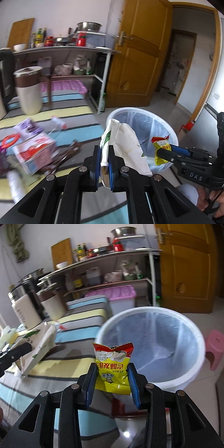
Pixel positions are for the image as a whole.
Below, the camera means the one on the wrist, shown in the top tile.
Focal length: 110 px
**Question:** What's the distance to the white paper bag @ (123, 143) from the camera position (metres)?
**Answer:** 0.141 metres

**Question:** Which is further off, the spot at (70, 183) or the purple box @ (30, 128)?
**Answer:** the purple box @ (30, 128)

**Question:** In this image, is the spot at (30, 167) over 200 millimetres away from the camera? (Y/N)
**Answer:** N

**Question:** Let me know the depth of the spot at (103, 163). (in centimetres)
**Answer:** 8.9 centimetres

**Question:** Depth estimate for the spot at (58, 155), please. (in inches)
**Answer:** 6.5 inches

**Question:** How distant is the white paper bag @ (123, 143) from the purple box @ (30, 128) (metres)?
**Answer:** 0.192 metres

